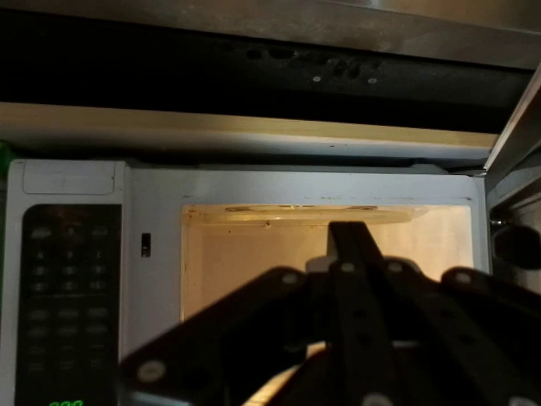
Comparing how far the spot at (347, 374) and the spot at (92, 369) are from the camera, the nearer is the spot at (347, 374).
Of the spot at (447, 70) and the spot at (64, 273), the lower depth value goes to the spot at (64, 273).
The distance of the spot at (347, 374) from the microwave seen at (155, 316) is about 0.35 m.
